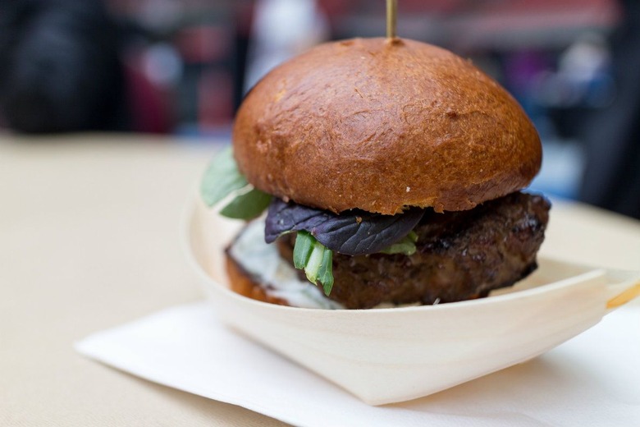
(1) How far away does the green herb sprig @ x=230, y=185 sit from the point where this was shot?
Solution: 31.8 centimetres
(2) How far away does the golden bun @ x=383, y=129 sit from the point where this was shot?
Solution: 26.5 centimetres
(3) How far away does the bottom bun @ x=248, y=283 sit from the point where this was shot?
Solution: 31.1 centimetres
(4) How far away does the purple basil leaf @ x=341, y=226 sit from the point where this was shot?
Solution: 26.9 centimetres
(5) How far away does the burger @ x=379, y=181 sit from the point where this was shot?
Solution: 26.4 centimetres
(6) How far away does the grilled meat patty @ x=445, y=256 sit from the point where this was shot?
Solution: 27.9 centimetres
